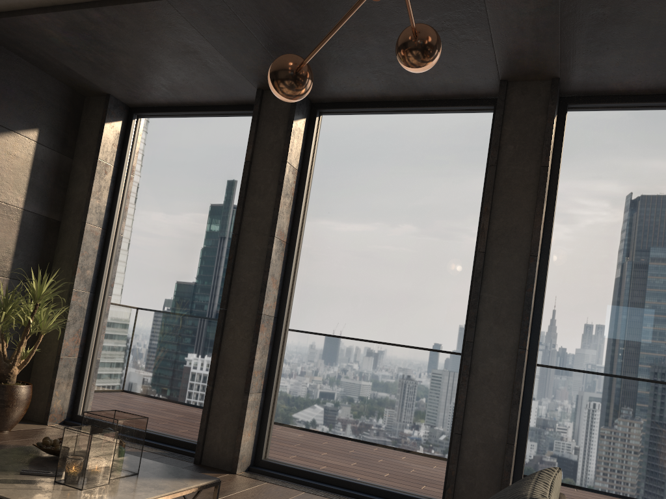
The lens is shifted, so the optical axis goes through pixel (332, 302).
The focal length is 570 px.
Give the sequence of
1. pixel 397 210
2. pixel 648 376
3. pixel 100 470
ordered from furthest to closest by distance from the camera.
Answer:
1. pixel 397 210
2. pixel 648 376
3. pixel 100 470

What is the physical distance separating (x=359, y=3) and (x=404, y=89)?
2593mm

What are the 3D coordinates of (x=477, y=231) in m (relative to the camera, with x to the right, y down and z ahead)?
(1.03, -0.50, 4.10)

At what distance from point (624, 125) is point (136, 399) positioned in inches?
172

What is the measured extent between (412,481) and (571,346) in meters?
1.44

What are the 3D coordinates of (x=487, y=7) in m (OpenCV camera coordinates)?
(0.85, -1.63, 3.17)

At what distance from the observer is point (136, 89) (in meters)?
5.04

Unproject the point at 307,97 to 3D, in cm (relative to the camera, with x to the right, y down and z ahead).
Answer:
(-20, -166, 466)

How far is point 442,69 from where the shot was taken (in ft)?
12.8

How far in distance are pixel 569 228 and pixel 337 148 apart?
1.89 metres

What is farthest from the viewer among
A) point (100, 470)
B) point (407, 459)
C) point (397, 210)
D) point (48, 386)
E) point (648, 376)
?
point (48, 386)

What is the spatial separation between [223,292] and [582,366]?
2.65 m

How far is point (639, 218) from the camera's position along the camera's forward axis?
376 centimetres

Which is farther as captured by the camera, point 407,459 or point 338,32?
point 407,459

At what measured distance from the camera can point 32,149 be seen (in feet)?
16.2

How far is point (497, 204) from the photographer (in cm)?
385

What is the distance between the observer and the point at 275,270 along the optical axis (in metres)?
4.47

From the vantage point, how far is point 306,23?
3592mm

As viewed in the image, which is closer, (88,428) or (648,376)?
(88,428)

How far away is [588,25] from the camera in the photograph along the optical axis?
319 cm

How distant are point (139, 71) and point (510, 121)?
9.69 feet

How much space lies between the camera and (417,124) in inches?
174

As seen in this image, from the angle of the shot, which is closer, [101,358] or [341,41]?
[341,41]
